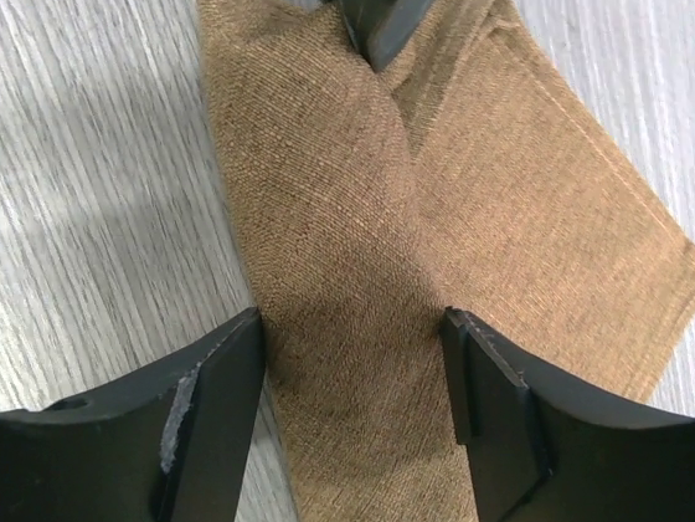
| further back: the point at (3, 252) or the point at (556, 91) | point at (556, 91) |
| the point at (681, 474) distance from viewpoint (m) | 0.046 |
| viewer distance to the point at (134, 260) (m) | 0.137 |
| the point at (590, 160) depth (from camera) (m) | 0.208 |
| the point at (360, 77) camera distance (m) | 0.132 |
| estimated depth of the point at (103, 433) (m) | 0.061 |
